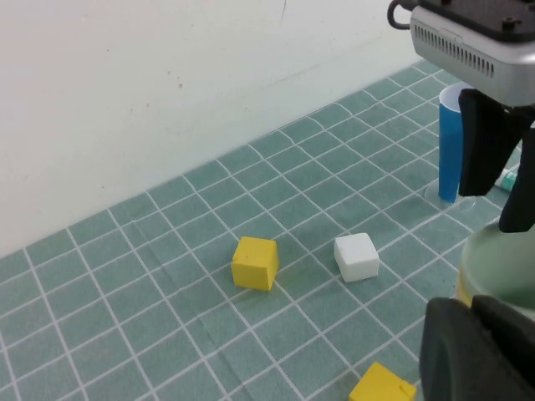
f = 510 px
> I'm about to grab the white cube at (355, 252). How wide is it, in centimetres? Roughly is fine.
Around 4 cm.
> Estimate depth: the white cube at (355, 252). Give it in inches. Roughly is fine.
Around 19 in.
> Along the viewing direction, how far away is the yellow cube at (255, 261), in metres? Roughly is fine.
Around 0.48 m.
